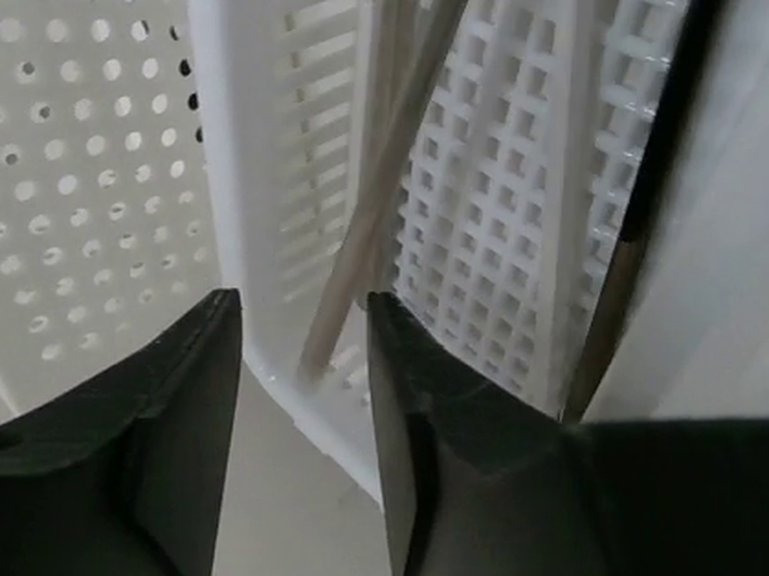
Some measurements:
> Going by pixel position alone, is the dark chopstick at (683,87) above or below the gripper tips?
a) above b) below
a
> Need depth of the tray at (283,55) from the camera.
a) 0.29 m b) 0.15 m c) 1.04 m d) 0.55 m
b
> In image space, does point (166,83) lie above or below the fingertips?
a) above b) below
a
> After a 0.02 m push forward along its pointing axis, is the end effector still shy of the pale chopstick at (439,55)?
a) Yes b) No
a
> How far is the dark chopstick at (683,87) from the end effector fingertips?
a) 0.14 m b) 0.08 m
b
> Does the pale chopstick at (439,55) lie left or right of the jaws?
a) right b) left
a
